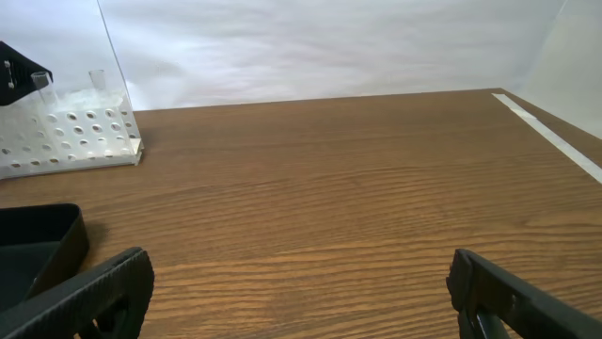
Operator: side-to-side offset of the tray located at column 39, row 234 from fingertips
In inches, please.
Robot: 10.6 in left or so.
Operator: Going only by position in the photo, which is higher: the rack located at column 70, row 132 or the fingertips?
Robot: In the photo, the rack located at column 70, row 132 appears higher than the fingertips.
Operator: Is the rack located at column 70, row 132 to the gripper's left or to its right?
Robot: The rack located at column 70, row 132? left.
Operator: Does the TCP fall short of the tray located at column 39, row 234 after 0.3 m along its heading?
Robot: No
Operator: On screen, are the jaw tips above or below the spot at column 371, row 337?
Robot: The jaw tips appear above the spot at column 371, row 337 in the image.
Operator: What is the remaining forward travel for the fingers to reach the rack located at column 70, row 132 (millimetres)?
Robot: Roughly 267 mm.
